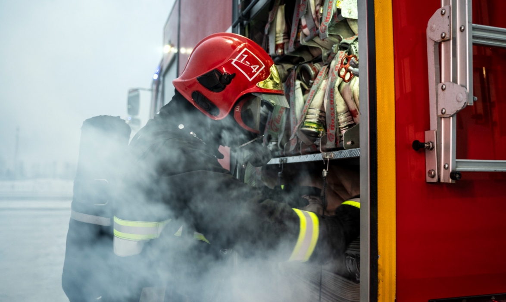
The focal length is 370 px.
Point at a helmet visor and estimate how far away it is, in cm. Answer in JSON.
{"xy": [273, 99], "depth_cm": 111.8}
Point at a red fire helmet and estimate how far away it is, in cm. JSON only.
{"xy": [230, 79], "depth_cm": 107.8}
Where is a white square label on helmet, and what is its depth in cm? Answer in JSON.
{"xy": [248, 63], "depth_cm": 109.6}
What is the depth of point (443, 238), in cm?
73.2
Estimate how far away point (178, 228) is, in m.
0.906
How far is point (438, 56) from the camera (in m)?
0.718
